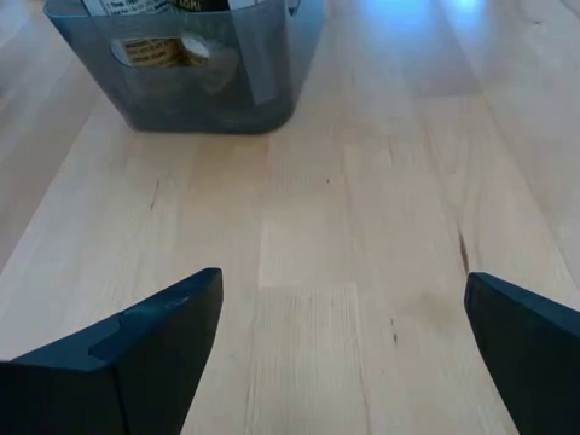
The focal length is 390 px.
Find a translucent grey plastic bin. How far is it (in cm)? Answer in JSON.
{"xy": [162, 98], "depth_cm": 23.9}
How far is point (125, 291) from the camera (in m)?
0.187
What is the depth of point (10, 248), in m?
0.213
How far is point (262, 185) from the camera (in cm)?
22.1
